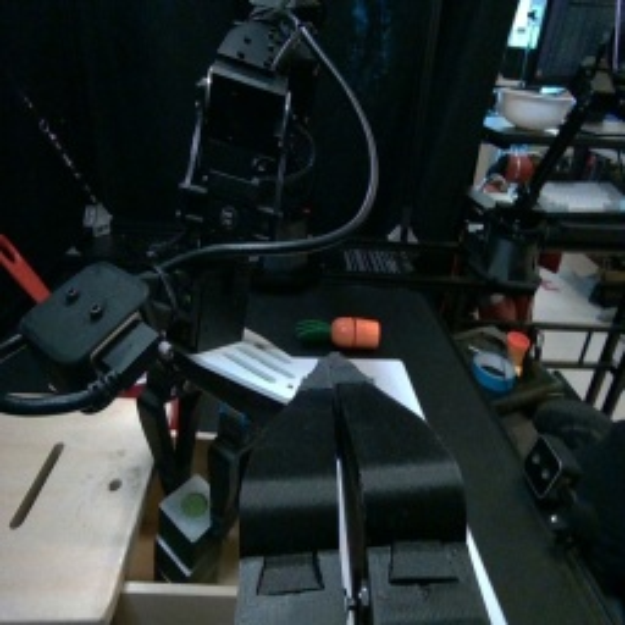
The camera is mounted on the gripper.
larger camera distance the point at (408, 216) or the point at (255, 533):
point at (408, 216)
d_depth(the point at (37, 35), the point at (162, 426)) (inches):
15.2
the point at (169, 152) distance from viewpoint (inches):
33.8
